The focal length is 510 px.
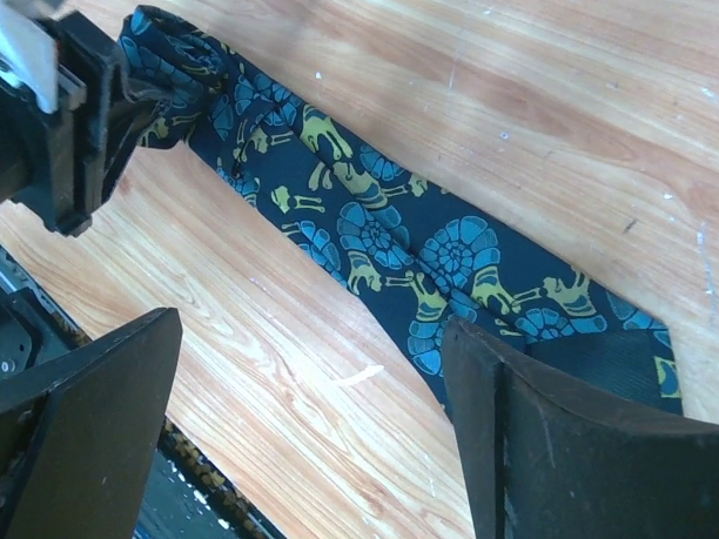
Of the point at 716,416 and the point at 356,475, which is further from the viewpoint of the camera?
the point at 356,475

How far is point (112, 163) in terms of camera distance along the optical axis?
0.23 m

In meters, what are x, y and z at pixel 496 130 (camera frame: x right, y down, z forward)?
(0.061, -0.063, 0.231)

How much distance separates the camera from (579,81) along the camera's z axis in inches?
8.48

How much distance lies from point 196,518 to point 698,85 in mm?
354

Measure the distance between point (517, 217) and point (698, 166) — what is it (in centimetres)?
6.9

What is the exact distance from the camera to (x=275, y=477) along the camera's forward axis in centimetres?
29.4

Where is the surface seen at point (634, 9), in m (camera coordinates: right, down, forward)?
(0.110, -0.104, 0.206)

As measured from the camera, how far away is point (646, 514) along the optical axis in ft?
0.19

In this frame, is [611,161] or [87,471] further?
[611,161]

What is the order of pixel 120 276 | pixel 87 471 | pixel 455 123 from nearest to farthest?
pixel 87 471 → pixel 455 123 → pixel 120 276

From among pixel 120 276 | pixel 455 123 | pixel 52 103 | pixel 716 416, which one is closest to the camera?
pixel 52 103

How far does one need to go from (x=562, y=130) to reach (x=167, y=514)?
0.33 m

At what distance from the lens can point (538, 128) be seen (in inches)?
8.78

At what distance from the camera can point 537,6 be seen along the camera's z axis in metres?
0.22

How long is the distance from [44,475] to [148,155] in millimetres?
283

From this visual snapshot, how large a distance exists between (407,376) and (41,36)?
0.20 metres

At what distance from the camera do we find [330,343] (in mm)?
273

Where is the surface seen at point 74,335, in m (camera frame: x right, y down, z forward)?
(-0.219, 0.051, 0.373)

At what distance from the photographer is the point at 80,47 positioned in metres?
0.15

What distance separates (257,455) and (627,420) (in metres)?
0.26

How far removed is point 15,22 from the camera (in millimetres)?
134
